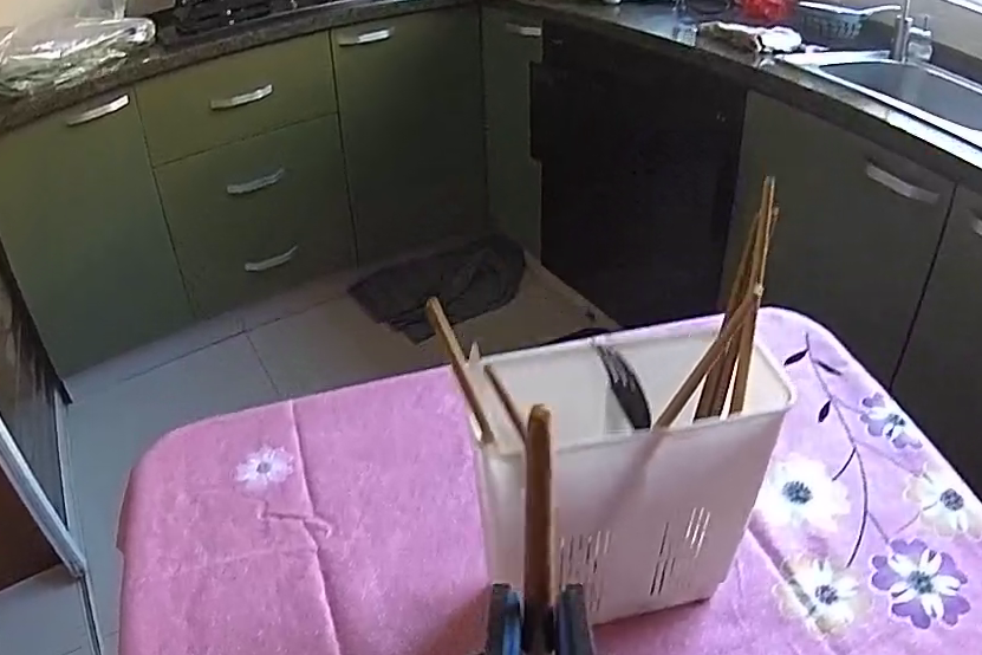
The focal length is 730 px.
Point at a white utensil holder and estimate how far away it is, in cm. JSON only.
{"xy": [648, 506], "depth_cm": 33.6}
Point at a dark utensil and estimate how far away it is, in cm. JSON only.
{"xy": [622, 378], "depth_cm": 34.3}
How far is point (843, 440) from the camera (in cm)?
52.0
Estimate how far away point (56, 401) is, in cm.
159.6
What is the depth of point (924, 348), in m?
0.981
